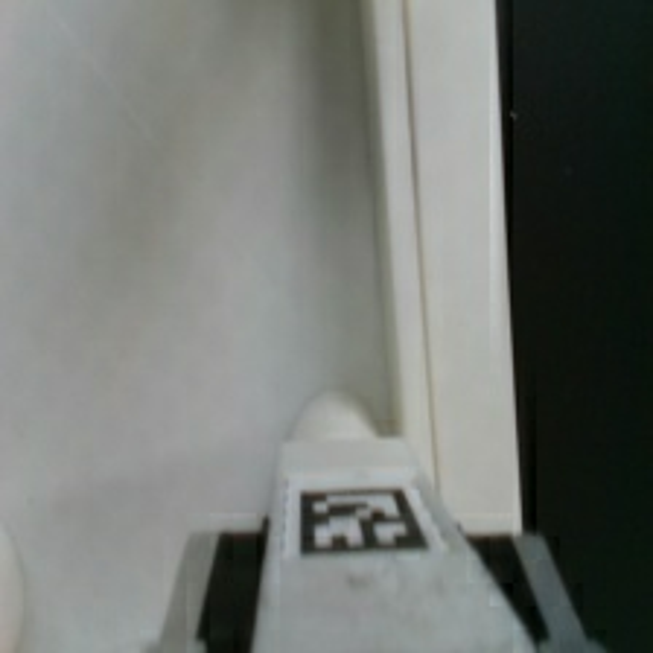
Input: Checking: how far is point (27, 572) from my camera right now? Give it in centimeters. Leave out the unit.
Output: 14
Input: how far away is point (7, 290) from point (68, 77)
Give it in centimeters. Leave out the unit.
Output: 4
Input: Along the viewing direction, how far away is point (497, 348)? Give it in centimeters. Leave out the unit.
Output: 12
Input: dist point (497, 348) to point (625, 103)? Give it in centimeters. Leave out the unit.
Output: 7
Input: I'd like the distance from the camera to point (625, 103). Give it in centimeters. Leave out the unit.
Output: 14
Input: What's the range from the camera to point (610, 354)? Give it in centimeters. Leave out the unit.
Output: 15
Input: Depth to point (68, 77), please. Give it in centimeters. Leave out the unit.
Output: 13
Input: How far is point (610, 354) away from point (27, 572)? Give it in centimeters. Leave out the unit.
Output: 19
